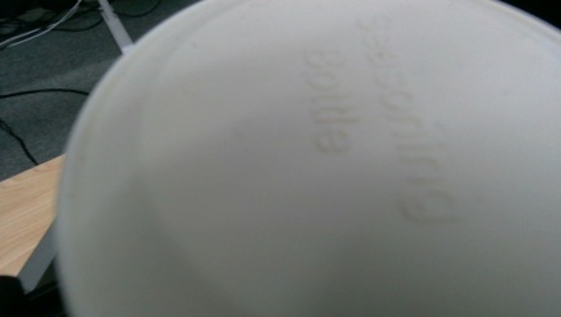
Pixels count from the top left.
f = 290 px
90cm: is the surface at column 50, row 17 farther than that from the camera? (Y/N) Y
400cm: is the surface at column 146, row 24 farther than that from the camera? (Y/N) N
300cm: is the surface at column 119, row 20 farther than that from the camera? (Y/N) N
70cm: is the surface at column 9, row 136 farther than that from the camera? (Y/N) Y
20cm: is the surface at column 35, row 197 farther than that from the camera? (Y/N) Y
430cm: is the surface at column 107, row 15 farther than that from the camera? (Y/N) N
